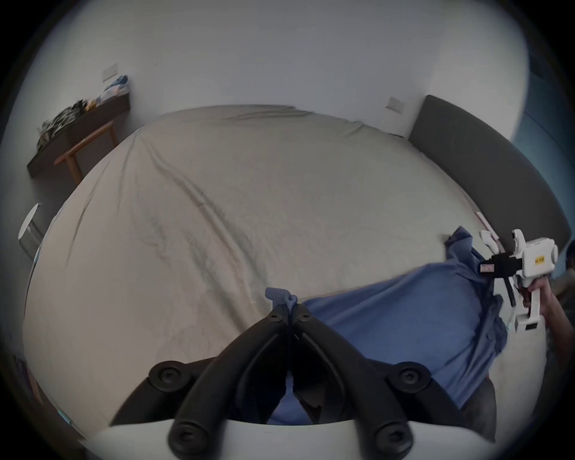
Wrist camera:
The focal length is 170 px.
nearer the camera, pixel (225, 258) or pixel (309, 228):
pixel (225, 258)
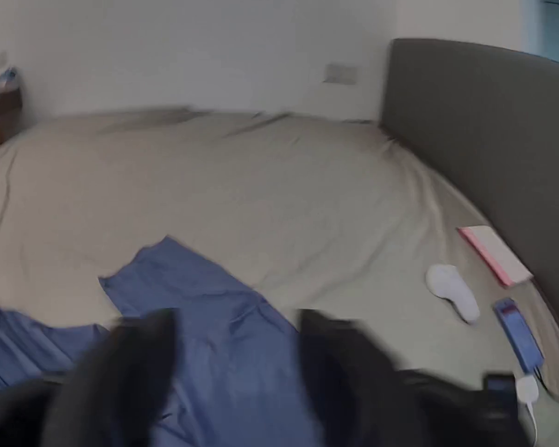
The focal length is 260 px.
nearer the camera, pixel (448, 270) or pixel (392, 346):
pixel (392, 346)
